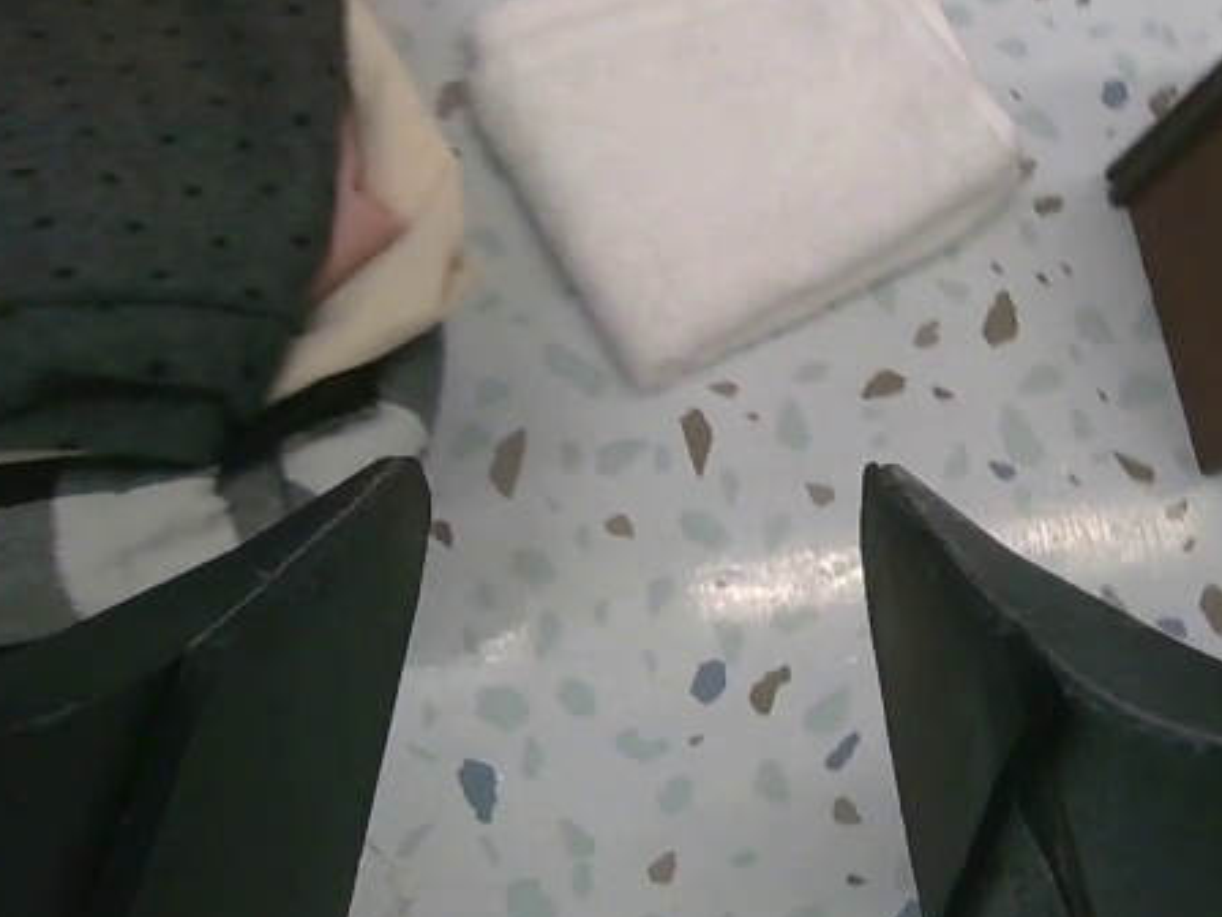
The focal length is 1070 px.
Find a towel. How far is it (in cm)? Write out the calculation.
Pixel: (746, 124)
Edges: (538, 218), (944, 19)
Apparent size = √((944 − 538)² + (218 − 19)²) = 452 px
Actual size ≈ 19.6 cm
Distance from the camera = focal length × actual size / apparent size = 1070 × 19.6 / 452 = 46.4 cm
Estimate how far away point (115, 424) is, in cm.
25.4
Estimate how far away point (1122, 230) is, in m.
0.461
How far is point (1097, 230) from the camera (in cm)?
46.0
